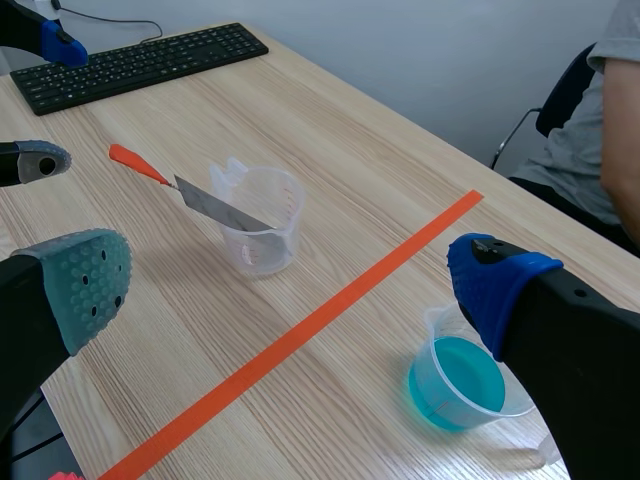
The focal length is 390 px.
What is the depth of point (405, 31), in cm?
84.7
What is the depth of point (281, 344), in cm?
37.8
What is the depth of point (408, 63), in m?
0.90
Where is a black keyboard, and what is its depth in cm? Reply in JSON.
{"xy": [52, 87], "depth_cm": 59.2}
